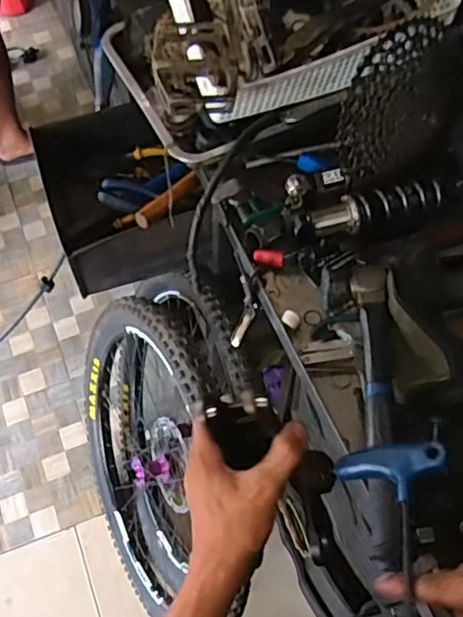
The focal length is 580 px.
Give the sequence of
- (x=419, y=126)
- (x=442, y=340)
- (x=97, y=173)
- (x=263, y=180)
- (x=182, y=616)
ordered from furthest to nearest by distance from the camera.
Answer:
(x=97, y=173) > (x=263, y=180) > (x=419, y=126) > (x=442, y=340) > (x=182, y=616)

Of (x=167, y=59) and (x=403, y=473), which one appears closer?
(x=403, y=473)

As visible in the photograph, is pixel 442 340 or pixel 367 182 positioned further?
pixel 367 182

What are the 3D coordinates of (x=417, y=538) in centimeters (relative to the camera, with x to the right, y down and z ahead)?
(18.3, 22.8, 55.9)

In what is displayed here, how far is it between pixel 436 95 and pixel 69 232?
22.88 inches

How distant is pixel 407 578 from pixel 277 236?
0.475 meters

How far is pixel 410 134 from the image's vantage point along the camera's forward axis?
740 mm

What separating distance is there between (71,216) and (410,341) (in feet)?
2.350

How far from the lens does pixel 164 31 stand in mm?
686

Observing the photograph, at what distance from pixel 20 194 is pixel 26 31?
0.829 metres

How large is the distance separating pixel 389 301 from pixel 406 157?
189 mm

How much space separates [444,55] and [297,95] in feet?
0.576

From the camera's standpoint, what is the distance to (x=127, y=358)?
1.480 m

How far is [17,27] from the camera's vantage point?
7.982 feet

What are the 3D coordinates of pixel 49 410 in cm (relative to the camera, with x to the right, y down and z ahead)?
(-50.5, 28.6, 157.0)

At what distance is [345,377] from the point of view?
0.675 metres

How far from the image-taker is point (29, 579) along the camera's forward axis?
1333 millimetres

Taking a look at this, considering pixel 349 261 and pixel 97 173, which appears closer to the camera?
pixel 349 261

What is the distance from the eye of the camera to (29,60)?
232.0 centimetres

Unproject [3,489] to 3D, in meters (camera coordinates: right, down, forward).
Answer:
(-0.596, 0.474, 1.448)

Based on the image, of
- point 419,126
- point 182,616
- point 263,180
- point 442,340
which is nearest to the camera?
point 182,616

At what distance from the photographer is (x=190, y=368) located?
0.920 m

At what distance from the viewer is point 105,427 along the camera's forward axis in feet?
4.568
